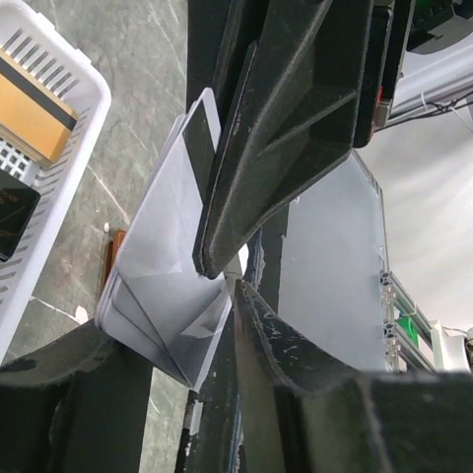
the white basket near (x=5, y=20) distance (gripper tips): 10.8 in.
